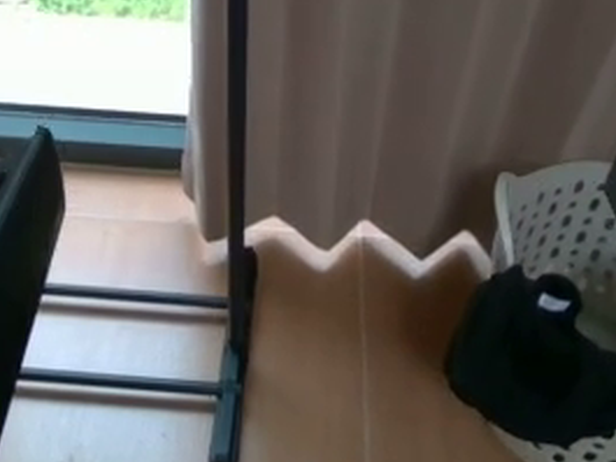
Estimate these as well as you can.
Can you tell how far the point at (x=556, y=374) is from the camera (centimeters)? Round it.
It's about 88 centimeters away.

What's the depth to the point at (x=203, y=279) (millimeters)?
Somewhere near 1401 millimeters.

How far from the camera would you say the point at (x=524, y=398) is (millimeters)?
It's roughly 870 millimeters from the lens.

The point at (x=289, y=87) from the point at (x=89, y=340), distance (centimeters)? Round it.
approx 56 centimeters

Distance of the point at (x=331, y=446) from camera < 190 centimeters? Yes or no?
Yes.

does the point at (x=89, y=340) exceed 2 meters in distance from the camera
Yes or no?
No.

